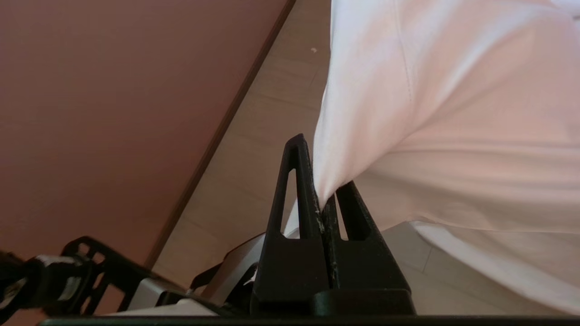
### Please verify whether the lens is less than 20 inches from the spot at (147, 236). Answer yes or no.
no

### So how far away from us is the spot at (25, 113) in this picture? In inches, please.
25.5 inches

### From where this photo was taken, how far away is the spot at (265, 121)? In inches, please.
47.7 inches

### How far is the spot at (409, 242) beyond the spot at (52, 39) as seen from the camera? In inches, please.
9.9 inches

### Now determine: the spot at (135, 51) or the spot at (191, 61), which is farther from the camera?
the spot at (191, 61)

### Using depth, how far is the spot at (52, 39) from the spot at (265, 121)? In inches, please.
28.1 inches

